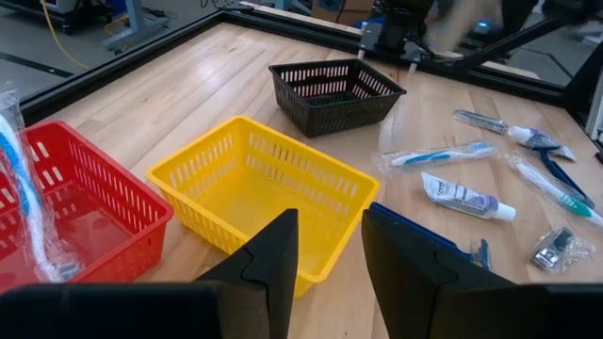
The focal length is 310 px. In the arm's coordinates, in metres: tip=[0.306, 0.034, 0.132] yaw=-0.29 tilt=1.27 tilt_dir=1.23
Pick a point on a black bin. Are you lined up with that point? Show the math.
Black bin: at (350, 104)
Where the gripper would land if it went straight down: below the picture
Offset right in the picture: about 0.057 m
Offset up in the picture: about 0.263 m
Picture right, in the arm's axes = (cos(yaw), sin(yaw)) = (cos(-0.29), sin(-0.29)) = (0.958, -0.286)
Picture up, in the arm's axes = (-sin(yaw), cos(yaw)) = (0.286, 0.958)
Move = offset right * picture right + offset up * picture up = 0.057 * (0.958, -0.286) + 0.263 * (0.286, 0.958) = (0.130, 0.236) m
Target = tip + move = (0.306, 0.034) + (0.130, 0.236) = (0.436, 0.270) m
Distance to move = sqrt(0.130^2 + 0.236^2) = 0.269 m
Lined up (within 0.02 m)? 0.269 >= 0.02, so no
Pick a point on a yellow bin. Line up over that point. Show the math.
Yellow bin: at (246, 173)
Where the gripper would land if it went straight down: below the picture
Offset right in the picture: about -0.051 m
Offset up in the picture: about 0.176 m
Picture right, in the arm's axes = (cos(yaw), sin(yaw)) = (cos(-0.29), sin(-0.29)) = (0.958, -0.286)
Picture up, in the arm's axes = (-sin(yaw), cos(yaw)) = (0.286, 0.958)
Move = offset right * picture right + offset up * picture up = -0.051 * (0.958, -0.286) + 0.176 * (0.286, 0.958) = (0.001, 0.183) m
Target = tip + move = (0.306, 0.034) + (0.001, 0.183) = (0.307, 0.217) m
Distance to move = sqrt(0.001^2 + 0.183^2) = 0.183 m
Lined up to begin with (within 0.02 m)? 0.183 >= 0.02, so no
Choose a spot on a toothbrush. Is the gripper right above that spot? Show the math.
Toothbrush: at (480, 149)
Where the gripper would land if it went straight down: below the picture
Offset right in the picture: about 0.246 m
Offset up in the picture: about 0.264 m
Picture right, in the arm's axes = (cos(yaw), sin(yaw)) = (cos(-0.29), sin(-0.29)) = (0.958, -0.286)
Picture up, in the arm's axes = (-sin(yaw), cos(yaw)) = (0.286, 0.958)
Move = offset right * picture right + offset up * picture up = 0.246 * (0.958, -0.286) + 0.264 * (0.286, 0.958) = (0.311, 0.183) m
Target = tip + move = (0.306, 0.034) + (0.311, 0.183) = (0.617, 0.217) m
Distance to move = sqrt(0.311^2 + 0.183^2) = 0.361 m
Lined up (within 0.02 m)? 0.361 >= 0.02, so no
